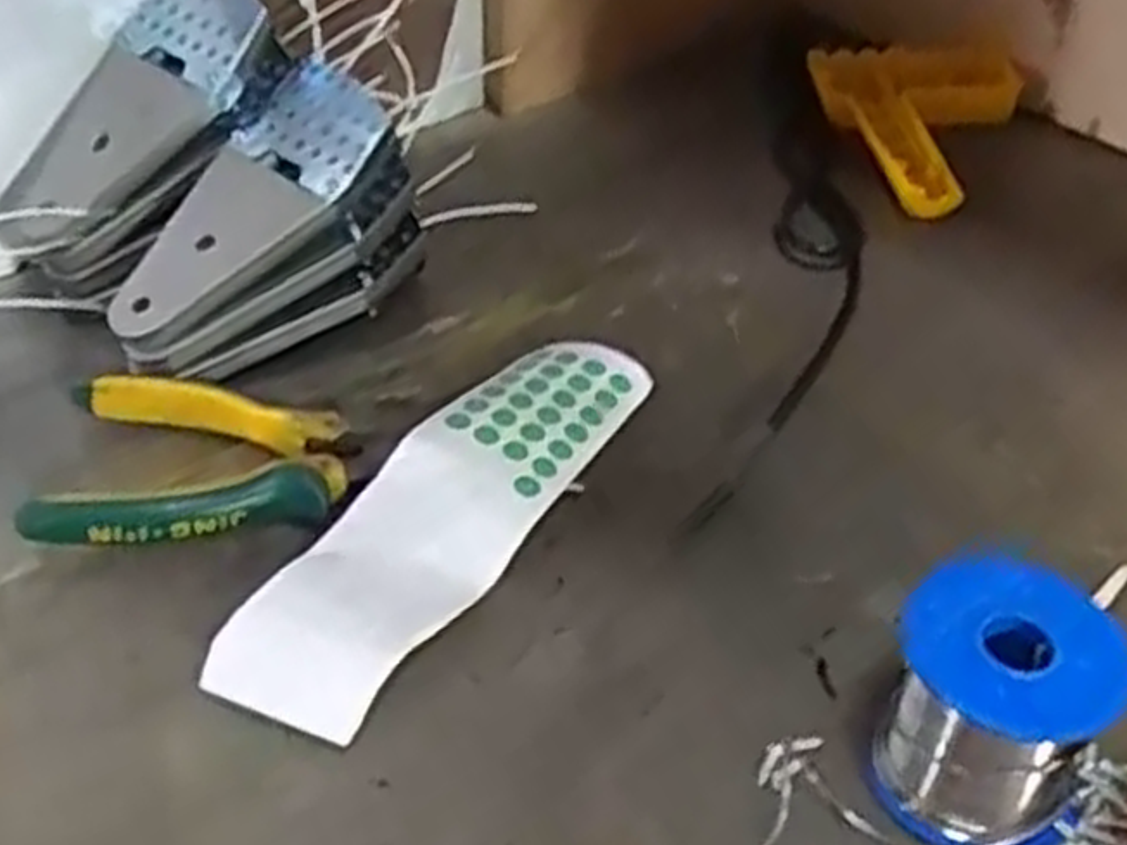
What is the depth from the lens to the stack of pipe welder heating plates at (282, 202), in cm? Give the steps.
Edge pixels: (380, 105), (132, 369)
True span across the line of sight: about 15.3 cm
Apparent span = sqrt((380 - 132)^2 + (369 - 105)^2) = 362 px
Focal length: about 1290 px
Distance from the camera = focal length * true span / apparent span = 1290 * 15.3 / 362 = 54.5 cm
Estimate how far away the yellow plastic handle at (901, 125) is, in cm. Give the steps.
Edge pixels: (812, 81), (1023, 81)
True span across the line of sight: about 11.7 cm
Apparent span = 1023 - 812 = 211 px
Distance from the camera = focal length * true span / apparent span = 1290 * 11.7 / 211 = 71.5 cm
